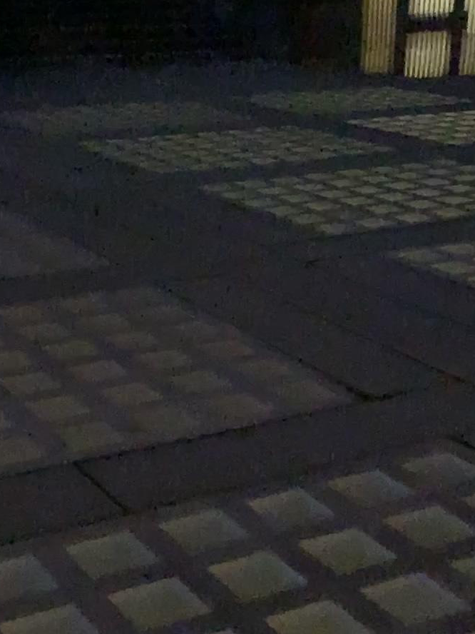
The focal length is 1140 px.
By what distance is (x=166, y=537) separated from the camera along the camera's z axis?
114 inches

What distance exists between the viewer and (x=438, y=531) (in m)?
2.95

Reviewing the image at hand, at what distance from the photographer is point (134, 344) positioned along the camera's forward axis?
14.3ft

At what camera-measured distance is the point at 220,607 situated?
2.60 meters

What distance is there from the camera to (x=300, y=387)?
3.94 m

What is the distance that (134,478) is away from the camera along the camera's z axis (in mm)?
3231
